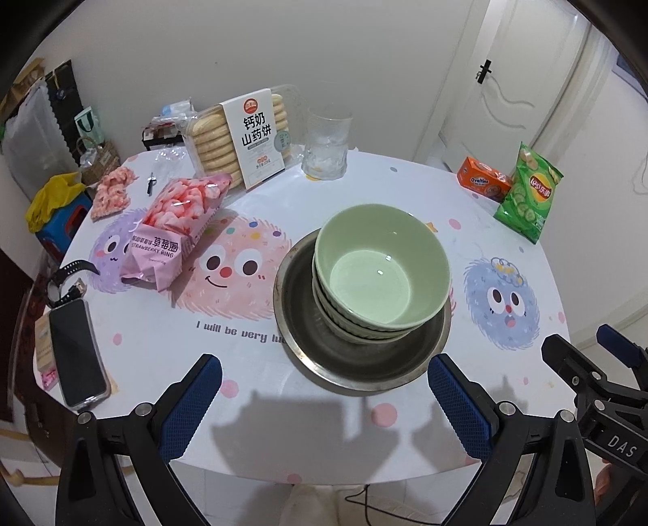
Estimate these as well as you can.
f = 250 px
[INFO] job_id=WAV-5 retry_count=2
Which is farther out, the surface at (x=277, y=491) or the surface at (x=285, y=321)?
surface at (x=277, y=491)

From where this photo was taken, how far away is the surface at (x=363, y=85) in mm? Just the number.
729

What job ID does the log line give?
The job ID is WAV-5.

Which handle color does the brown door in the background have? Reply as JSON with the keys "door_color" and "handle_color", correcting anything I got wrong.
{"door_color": "white", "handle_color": "black"}

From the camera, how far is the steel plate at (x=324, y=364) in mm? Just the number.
217

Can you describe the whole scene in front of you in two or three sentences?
A white table decorated with colorful fuzzy cartoon characters stands near a pale wall and a white door. Light green bowls sit in a metal basin at its center, with packaged snacks, a drinking glass, a pink bag and a phone around them. Two black grippers with blue pads reach in from the bottom of the view.

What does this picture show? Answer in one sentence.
Two robot grippers face a white, cartoon-patterned table that holds nested bowls, snacks, a glass and a phone.

